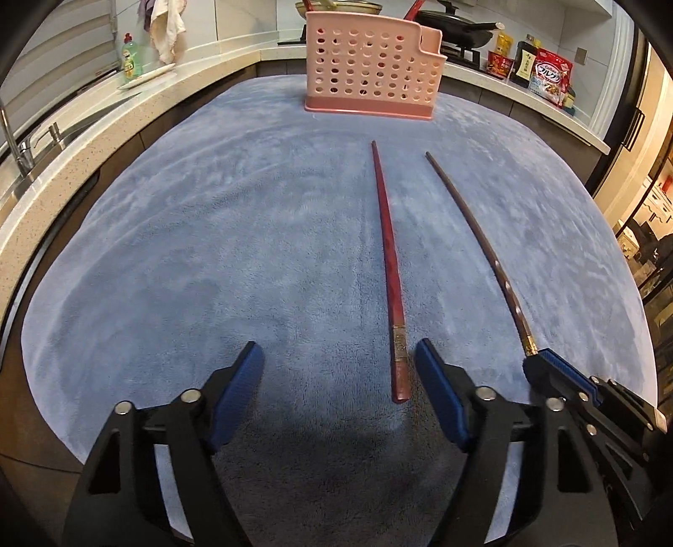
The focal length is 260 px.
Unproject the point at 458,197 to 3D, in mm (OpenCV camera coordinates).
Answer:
(106, -65, 202)

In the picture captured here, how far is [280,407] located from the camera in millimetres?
107

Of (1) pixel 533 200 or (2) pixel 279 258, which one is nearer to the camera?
(2) pixel 279 258

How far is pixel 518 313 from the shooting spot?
14.1cm

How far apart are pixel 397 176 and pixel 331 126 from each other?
0.117 m

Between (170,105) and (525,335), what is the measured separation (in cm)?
54.7

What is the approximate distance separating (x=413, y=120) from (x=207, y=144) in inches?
10.59

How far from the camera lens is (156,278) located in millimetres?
140

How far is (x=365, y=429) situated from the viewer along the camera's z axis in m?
0.104

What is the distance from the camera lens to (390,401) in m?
0.112

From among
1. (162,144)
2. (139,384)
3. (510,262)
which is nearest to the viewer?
(139,384)

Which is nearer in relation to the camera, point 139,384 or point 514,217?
point 139,384

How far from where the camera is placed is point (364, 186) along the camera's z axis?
0.200 metres

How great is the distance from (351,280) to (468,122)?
377 millimetres

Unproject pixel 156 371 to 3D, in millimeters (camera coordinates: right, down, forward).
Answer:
(-99, 54, 108)

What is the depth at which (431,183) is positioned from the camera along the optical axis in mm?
212

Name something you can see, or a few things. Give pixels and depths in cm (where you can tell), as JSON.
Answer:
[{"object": "pale rag", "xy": [168, 30]}, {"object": "tap", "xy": [23, 153]}, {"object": "black pan", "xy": [457, 27]}, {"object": "blue fleece cloth", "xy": [210, 252], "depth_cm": 15.4}, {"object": "red cereal bag", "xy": [551, 78]}, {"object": "green soap bottle", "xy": [132, 58]}]

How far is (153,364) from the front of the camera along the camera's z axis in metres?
0.110
